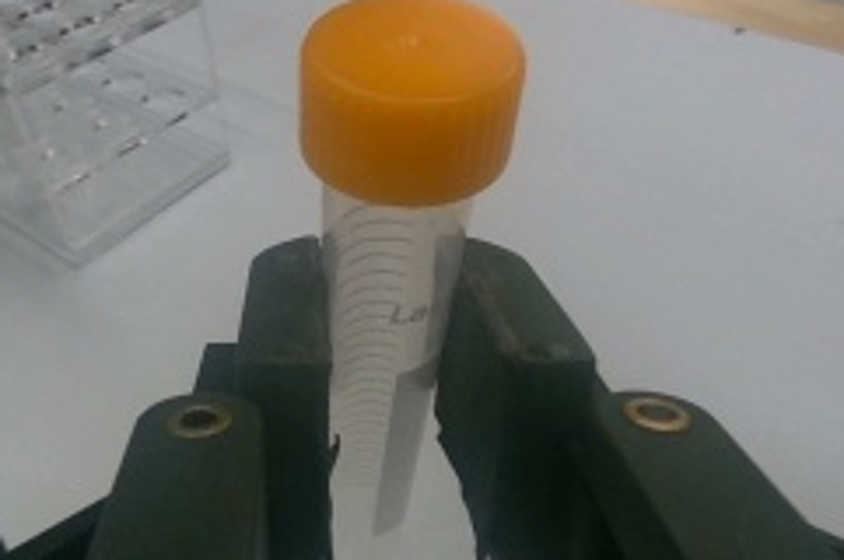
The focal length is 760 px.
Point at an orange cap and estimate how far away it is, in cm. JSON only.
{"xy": [414, 57], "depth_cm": 6.1}
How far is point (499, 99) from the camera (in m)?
0.06
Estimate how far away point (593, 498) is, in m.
0.07
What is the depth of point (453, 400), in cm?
9.1
